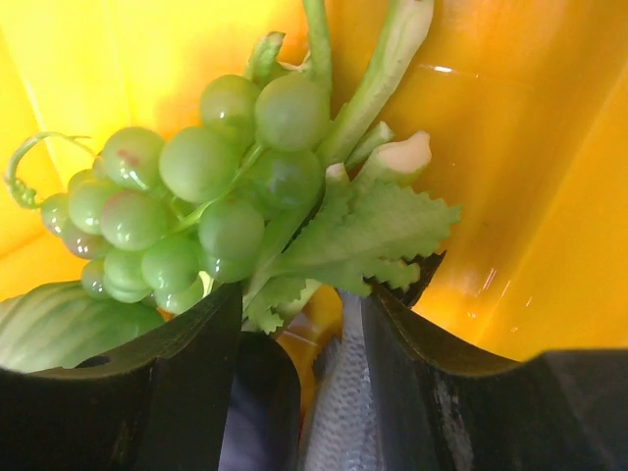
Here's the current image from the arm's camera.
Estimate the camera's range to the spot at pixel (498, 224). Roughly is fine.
Its depth is about 118 mm.
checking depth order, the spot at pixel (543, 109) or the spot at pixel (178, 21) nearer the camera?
The spot at pixel (543, 109) is closer to the camera.
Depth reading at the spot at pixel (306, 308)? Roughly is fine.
It's roughly 177 mm from the lens.
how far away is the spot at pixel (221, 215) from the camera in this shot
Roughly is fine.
Roughly 99 mm.
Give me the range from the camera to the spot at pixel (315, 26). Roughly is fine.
94 mm, roughly.
